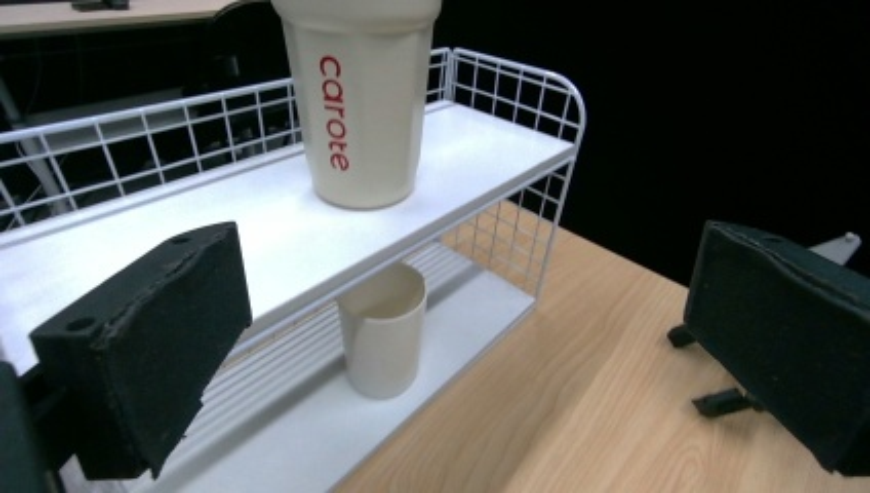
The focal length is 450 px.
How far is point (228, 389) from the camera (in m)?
0.384
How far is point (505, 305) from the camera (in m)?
0.492
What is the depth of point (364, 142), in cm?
24.8
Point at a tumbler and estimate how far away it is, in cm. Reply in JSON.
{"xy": [384, 331], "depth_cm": 33.4}
